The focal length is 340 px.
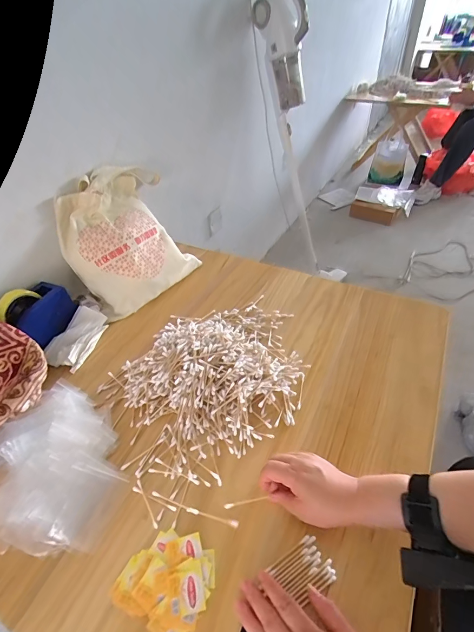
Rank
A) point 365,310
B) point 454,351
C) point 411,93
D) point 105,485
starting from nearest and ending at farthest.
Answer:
point 105,485 < point 365,310 < point 454,351 < point 411,93

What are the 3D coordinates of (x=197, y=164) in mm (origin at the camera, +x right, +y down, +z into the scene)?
(-164, -632, 1403)

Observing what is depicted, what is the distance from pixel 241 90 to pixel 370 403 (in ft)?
3.45

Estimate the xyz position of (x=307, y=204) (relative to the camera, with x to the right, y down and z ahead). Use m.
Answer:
(0.432, -0.685, 2.068)

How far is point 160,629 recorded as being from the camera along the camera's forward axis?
0.37m

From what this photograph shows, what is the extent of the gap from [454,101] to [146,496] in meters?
2.34

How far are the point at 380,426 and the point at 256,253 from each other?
137.6 centimetres

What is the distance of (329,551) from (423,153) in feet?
8.28

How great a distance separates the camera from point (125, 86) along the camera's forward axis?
1190mm

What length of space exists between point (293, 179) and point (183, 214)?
1.938 ft

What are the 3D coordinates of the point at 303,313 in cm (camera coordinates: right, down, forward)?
(14.6, -0.5, 73.1)

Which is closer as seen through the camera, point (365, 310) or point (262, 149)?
point (365, 310)

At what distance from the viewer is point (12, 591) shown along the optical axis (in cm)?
40.4

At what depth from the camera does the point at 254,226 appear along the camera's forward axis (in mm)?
1646

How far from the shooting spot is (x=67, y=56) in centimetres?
111.8

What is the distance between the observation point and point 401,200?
6.343 ft

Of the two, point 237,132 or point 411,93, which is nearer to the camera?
point 237,132

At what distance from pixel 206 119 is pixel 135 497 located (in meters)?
1.23

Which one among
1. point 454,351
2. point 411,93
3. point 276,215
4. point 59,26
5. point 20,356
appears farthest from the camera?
point 411,93

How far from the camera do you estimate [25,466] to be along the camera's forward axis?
0.49 metres

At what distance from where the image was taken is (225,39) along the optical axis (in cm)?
95.2

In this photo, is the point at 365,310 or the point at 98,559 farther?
the point at 365,310

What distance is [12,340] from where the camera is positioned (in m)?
0.58
